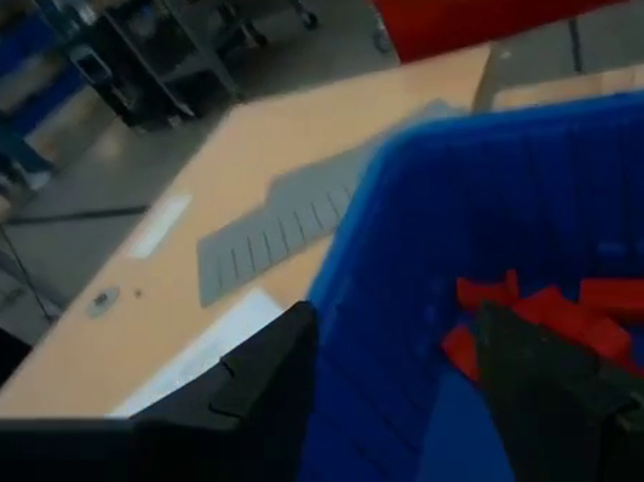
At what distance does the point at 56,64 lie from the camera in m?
4.962

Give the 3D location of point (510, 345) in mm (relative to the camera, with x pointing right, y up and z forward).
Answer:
(35, -20, 83)

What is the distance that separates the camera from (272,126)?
3.661 feet

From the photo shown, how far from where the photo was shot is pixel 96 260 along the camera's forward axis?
283.2 centimetres

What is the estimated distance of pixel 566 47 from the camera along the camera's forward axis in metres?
2.072

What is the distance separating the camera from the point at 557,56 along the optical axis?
2.057 m

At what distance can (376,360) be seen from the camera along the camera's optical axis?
0.351m

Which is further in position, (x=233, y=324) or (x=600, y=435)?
(x=233, y=324)

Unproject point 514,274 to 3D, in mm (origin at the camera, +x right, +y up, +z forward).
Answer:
(197, -34, 458)

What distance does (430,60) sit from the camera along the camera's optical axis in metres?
0.955

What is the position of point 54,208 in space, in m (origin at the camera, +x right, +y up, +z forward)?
(-2.140, 0.259, 3.876)

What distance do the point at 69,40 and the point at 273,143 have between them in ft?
11.248

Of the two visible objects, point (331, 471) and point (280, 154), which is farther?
point (280, 154)

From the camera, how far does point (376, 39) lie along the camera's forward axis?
3300 millimetres

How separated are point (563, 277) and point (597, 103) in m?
0.190

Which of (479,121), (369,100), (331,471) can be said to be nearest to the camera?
(331,471)

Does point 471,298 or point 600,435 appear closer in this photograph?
point 600,435

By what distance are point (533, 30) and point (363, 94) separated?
0.406m

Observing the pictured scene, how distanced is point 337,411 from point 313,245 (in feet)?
1.385

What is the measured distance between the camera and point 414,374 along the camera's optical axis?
1.324 ft

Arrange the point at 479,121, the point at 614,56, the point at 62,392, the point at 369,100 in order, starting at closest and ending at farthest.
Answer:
the point at 479,121 → the point at 62,392 → the point at 369,100 → the point at 614,56

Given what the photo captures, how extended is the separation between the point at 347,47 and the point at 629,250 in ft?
11.072

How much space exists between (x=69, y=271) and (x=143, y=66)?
170.4 centimetres
